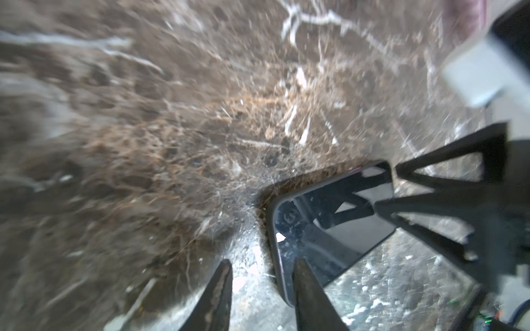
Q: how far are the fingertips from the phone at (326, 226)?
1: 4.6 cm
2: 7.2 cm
2
